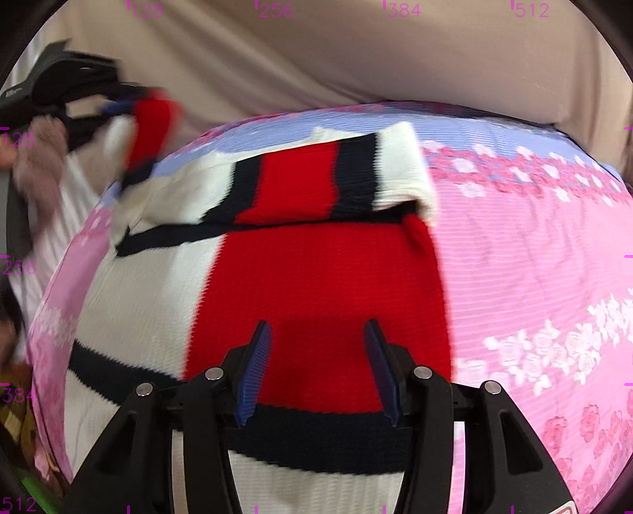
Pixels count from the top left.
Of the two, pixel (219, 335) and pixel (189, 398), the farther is pixel (219, 335).
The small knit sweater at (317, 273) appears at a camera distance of 0.208 m.
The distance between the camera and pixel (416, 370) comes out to 0.075 m.
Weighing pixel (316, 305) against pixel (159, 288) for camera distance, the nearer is pixel (316, 305).
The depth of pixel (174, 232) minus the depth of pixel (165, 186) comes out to -0.102 m.
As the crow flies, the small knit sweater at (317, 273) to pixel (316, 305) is 0.030 m.
